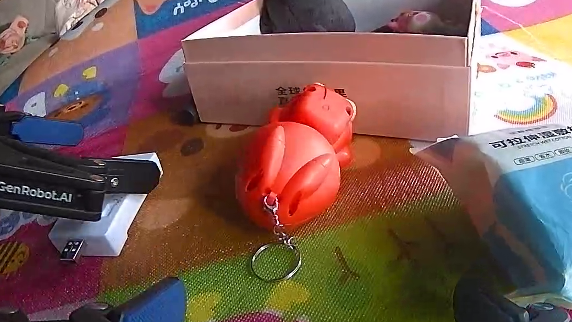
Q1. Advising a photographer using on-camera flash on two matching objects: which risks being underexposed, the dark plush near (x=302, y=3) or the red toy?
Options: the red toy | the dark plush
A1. the dark plush

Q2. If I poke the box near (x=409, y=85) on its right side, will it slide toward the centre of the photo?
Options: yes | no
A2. yes

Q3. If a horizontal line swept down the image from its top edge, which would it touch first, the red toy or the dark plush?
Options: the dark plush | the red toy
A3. the dark plush

